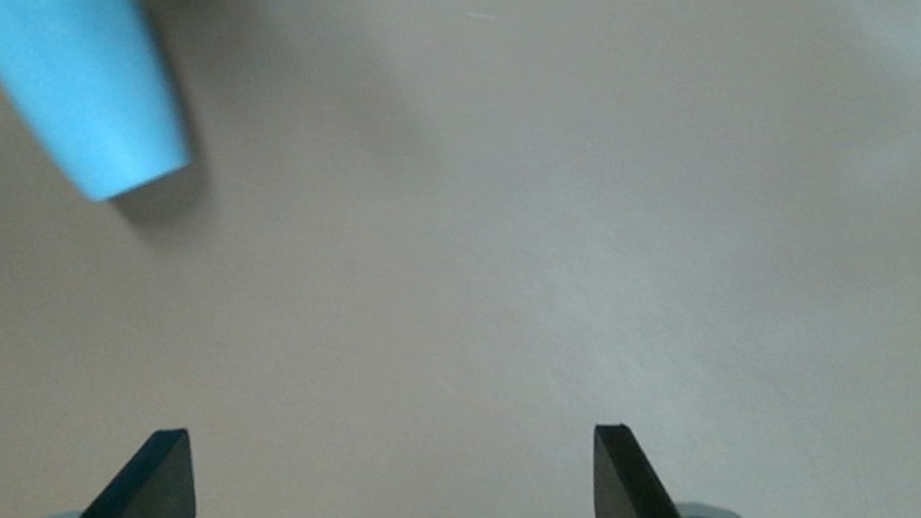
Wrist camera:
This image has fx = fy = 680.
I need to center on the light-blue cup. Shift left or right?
Left
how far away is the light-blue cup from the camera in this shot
323 mm
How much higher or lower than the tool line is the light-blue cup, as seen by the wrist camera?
Up: 114 mm
